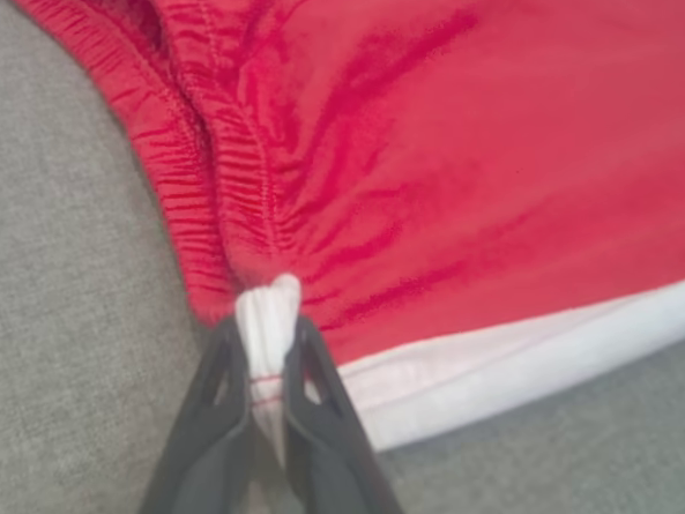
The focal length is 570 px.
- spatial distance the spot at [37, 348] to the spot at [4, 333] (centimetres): 0.9
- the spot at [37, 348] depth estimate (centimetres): 12.1
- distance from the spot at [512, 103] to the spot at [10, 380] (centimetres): 16.7
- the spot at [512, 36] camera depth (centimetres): 21.3
